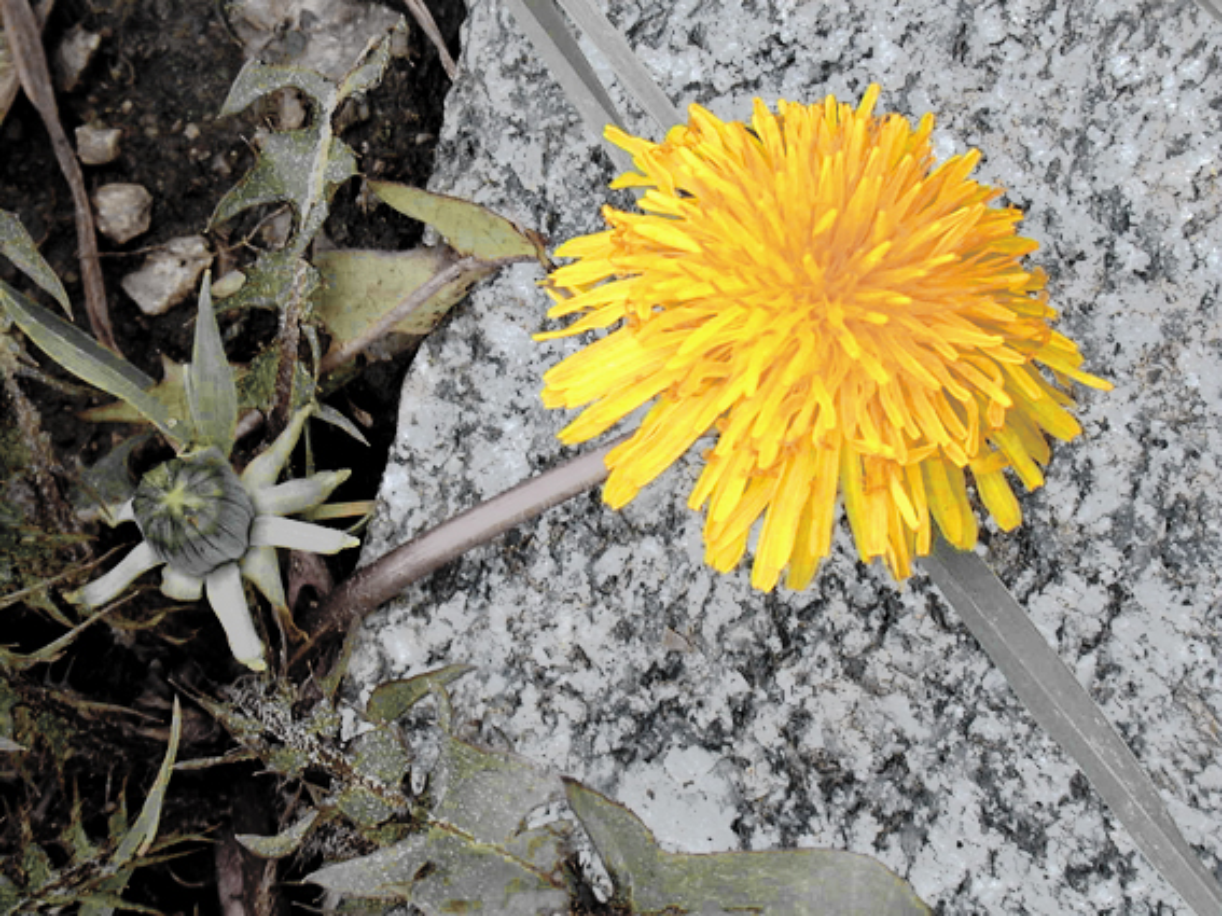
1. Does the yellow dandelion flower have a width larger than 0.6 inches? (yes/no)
Yes
